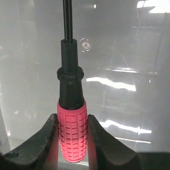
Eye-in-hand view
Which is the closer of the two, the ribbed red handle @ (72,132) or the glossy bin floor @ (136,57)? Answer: The ribbed red handle is closer.
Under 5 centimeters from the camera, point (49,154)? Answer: No
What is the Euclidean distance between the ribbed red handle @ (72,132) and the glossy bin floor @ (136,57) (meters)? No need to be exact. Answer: It comes to 0.12 meters.
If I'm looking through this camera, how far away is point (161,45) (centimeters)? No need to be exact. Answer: Its depth is about 21 centimeters.
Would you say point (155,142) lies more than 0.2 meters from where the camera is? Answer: Yes
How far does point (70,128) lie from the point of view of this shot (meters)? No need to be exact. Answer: It's about 0.13 meters away.
